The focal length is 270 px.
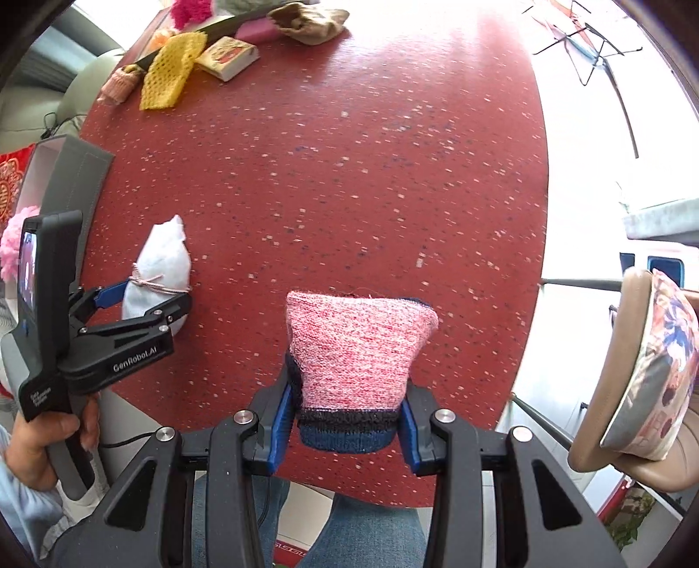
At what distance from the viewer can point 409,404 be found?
0.085 metres

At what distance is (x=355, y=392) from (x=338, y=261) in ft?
0.493

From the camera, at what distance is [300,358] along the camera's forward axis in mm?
87

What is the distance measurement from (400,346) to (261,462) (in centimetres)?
5.8

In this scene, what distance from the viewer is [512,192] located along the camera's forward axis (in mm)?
203

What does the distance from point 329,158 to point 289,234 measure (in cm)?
7.7

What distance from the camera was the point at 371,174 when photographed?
215 mm

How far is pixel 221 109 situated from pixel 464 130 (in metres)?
0.257

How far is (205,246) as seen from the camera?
230 millimetres

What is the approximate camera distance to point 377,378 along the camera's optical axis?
0.281ft

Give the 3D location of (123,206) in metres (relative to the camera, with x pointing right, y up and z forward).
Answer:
(-0.271, 0.115, 0.237)

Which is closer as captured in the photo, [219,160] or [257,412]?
[257,412]

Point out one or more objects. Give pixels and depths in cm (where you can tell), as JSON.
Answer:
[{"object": "cushioned chair", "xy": [646, 372]}, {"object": "small carton", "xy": [227, 57]}, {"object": "pink knitted sock", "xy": [358, 344], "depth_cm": 8.8}]

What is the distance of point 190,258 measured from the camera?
232mm

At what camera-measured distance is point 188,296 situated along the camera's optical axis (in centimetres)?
21.0

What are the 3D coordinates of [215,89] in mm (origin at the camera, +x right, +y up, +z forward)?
(-151, 248, 220)

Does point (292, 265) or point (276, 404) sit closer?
point (276, 404)

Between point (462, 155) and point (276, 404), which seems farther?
point (462, 155)
